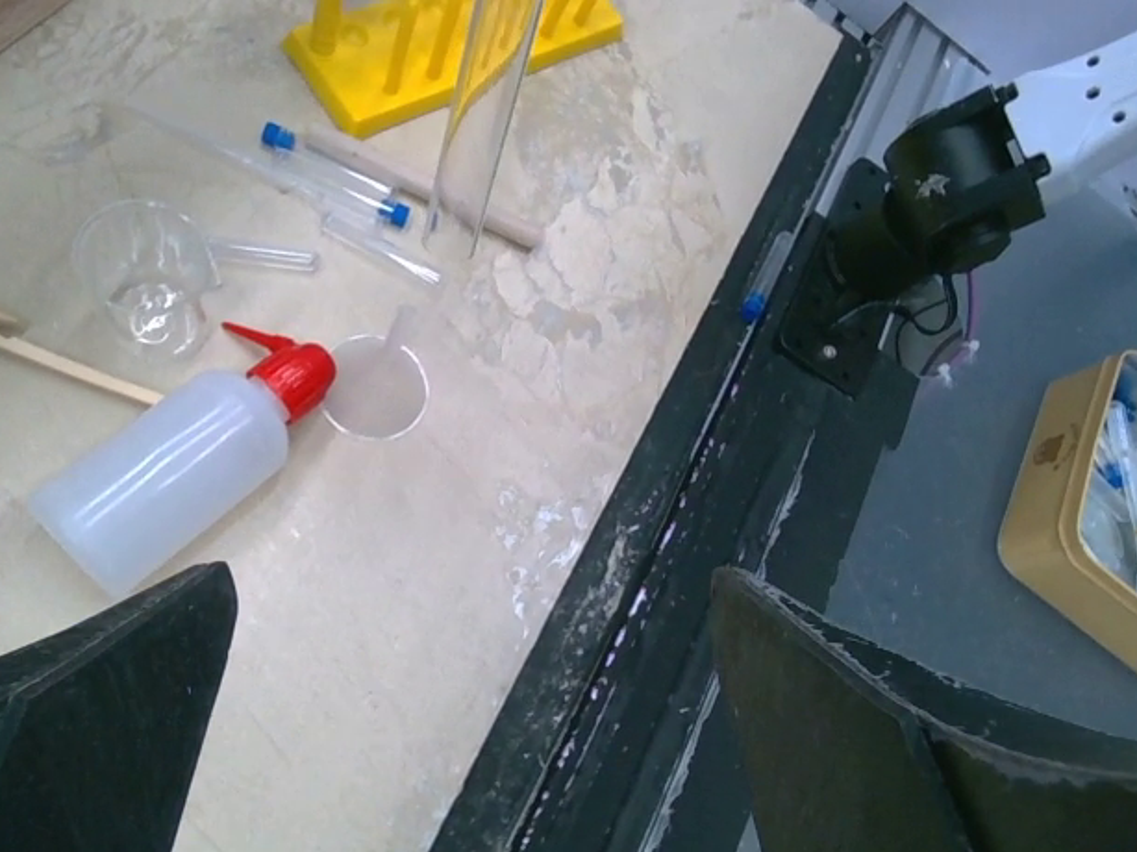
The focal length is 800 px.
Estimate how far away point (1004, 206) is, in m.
0.435
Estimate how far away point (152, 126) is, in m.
0.447
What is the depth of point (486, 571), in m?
0.436
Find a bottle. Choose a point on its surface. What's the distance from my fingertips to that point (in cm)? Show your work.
Where the fingertips would meet: at (469, 580), depth ≈ 14.8 cm
Bottle: at (173, 471), depth ≈ 34.8 cm
Ahead = object depth − fingertip depth = 34.8 − 14.8 = 20.0 cm
Right of the fingertips ≈ -13.9 cm
Down from the fingertips ≈ -1.4 cm
Straight-line distance = √(ahead² + right² + down²) = √(20.0² + (-13.9)² + (-1.4)²) = 24.4 cm
